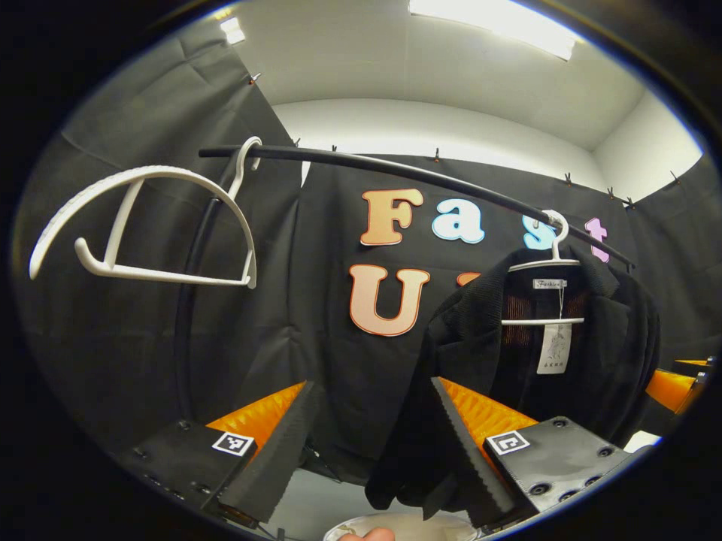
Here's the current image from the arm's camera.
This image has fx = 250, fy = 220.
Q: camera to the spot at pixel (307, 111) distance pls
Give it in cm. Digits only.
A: 182.1
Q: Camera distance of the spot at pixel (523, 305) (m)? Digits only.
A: 0.298
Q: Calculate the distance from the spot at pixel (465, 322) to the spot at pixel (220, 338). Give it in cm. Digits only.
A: 75.8
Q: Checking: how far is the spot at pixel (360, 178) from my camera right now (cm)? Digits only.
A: 117.8
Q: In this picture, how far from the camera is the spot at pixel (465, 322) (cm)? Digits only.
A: 30.1
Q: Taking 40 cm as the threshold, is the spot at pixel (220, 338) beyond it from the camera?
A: yes
